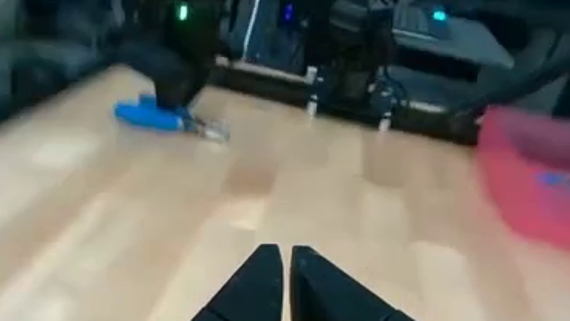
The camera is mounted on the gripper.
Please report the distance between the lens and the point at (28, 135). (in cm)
51
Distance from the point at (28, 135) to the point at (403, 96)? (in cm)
53
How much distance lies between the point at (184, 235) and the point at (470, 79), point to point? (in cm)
90
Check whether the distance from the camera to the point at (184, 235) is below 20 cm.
No.
